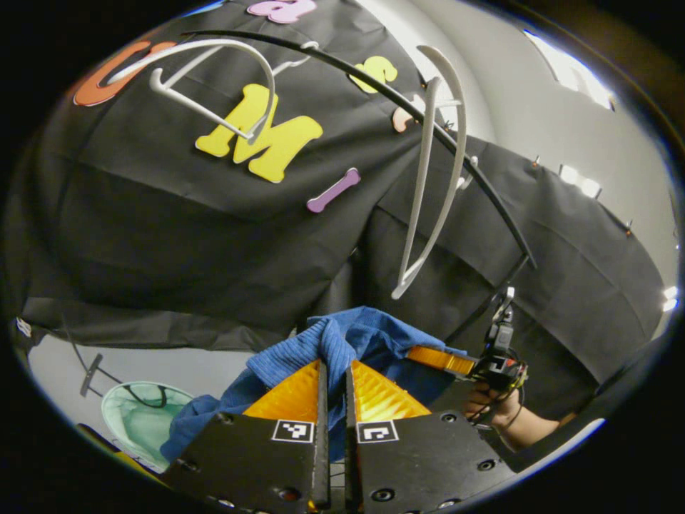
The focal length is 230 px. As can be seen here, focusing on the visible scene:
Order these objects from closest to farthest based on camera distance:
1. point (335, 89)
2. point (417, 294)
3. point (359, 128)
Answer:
point (335, 89), point (359, 128), point (417, 294)

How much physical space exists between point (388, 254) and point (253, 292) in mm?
595

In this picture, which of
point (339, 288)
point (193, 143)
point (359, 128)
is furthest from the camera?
point (339, 288)

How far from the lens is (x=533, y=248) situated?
0.639m

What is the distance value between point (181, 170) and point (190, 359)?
1079 millimetres

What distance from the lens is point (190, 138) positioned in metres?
0.393

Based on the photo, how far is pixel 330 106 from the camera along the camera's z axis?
22.37 inches

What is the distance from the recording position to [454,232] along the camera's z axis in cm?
80.3

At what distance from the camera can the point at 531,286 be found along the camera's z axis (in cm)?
62.8

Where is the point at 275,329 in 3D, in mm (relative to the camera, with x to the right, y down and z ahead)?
(-373, 455, 1167)

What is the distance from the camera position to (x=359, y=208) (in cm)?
92.8

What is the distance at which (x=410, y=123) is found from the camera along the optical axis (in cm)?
79.5

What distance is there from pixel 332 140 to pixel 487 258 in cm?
72.3

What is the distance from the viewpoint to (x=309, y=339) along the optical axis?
0.157 metres

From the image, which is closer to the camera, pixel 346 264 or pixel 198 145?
pixel 198 145

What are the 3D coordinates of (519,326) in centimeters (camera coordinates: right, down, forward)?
(65.7, 28.7, 62.2)

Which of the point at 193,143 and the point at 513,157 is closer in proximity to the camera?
the point at 193,143

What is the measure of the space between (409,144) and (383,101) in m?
0.276

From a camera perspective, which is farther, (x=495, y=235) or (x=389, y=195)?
(x=389, y=195)

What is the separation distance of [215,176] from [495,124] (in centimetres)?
239.5

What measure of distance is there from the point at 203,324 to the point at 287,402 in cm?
110.6

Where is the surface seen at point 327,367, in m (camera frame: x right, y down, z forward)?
(-0.010, 0.079, 0.129)

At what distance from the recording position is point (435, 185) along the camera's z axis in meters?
0.880
